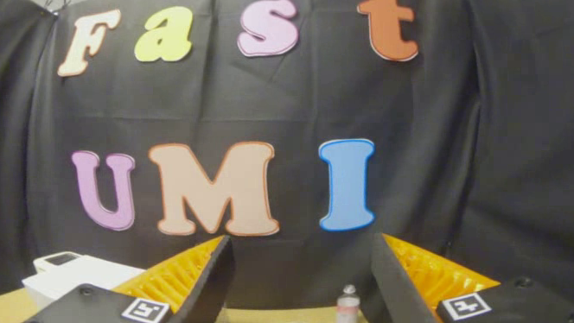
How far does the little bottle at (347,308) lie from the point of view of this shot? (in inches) 26.0 inches
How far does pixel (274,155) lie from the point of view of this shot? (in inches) 31.7 inches
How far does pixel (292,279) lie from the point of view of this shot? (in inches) 32.4 inches
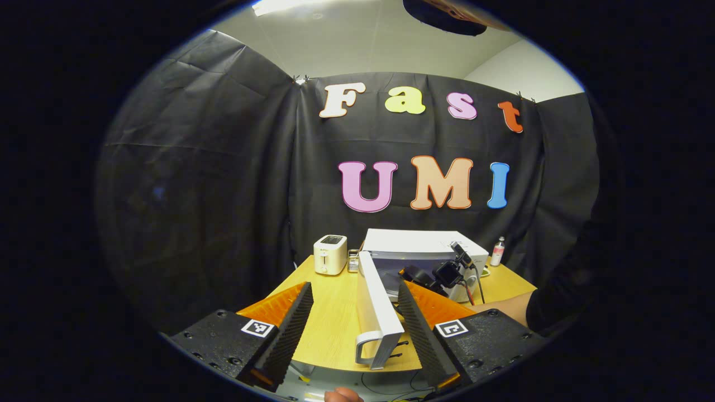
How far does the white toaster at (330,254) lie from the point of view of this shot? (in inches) 27.7 inches
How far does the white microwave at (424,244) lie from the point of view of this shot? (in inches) 20.4 inches
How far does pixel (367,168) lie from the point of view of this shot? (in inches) 36.0 inches
